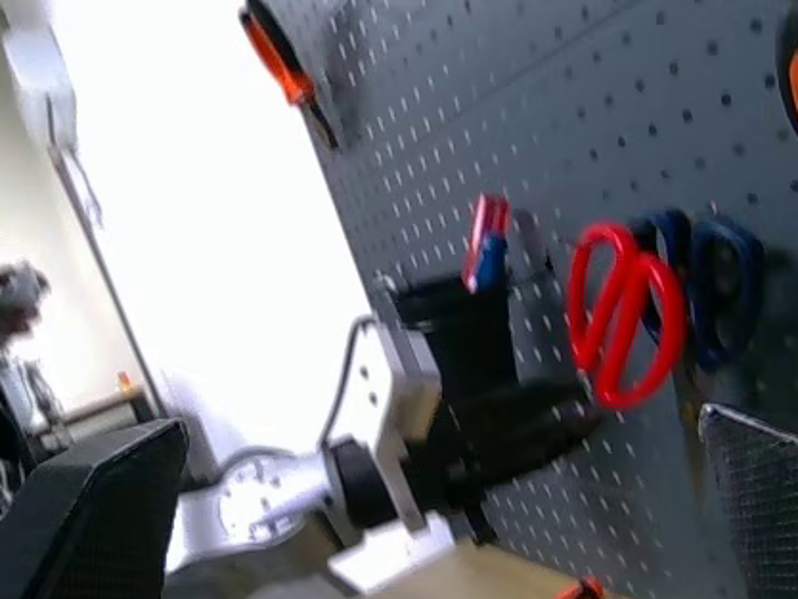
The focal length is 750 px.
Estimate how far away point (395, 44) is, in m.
0.560
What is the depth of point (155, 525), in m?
0.088
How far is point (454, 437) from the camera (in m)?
0.388
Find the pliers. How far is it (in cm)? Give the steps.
Pixel: (263, 29)
Edge pixels: (245, 2), (336, 146)
Size in pixels = √((336 - 245)² + (146 - 2)²) = 170 px
Physical size ≈ 15.3 cm
Depth = focal length × physical size / size in pixels = 750 × 15.3 / 170 = 67.5 cm
